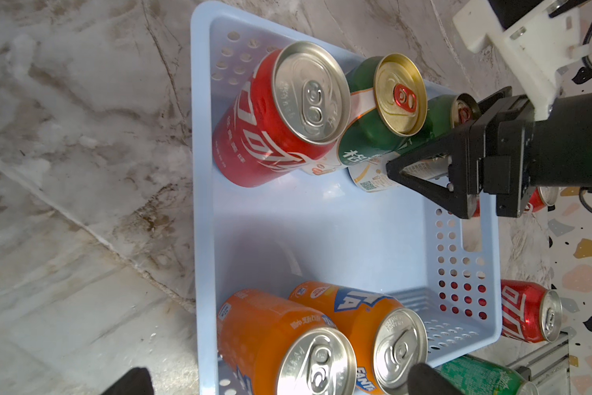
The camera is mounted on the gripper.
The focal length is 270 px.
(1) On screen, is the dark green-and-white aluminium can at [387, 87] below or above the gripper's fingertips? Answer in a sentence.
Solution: The dark green-and-white aluminium can at [387, 87] appears above the gripper's fingertips in the image.
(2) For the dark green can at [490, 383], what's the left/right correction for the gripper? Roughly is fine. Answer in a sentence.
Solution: The horizontal offset in the image from the tool tip to the dark green can at [490, 383] is 9 inches to the right.
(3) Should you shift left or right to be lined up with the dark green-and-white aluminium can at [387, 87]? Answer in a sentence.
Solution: Compared with the jaws, the dark green-and-white aluminium can at [387, 87] is off to the right.
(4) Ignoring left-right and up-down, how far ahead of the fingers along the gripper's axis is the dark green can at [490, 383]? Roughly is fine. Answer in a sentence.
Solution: The forward offset of the dark green can at [490, 383] from the gripper's fingertips along the gripper's pointing direction is 4 inches.
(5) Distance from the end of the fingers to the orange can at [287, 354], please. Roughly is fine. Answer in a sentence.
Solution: The gap from the gripper tips to the orange can at [287, 354] is around 2 inches.
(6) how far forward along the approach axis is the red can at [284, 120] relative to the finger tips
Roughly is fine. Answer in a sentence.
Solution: Counting only the direction the gripper points, the red can at [284, 120] is ahead of the jaw tips by 4 inches.
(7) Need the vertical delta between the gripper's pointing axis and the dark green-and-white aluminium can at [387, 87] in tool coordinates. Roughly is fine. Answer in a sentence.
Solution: Measured in the wrist cam image, the dark green-and-white aluminium can at [387, 87]'s vertical distance from the end effector's aim line is 3 inches up.
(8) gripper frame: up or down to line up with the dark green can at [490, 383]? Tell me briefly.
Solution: The gripper should go down.
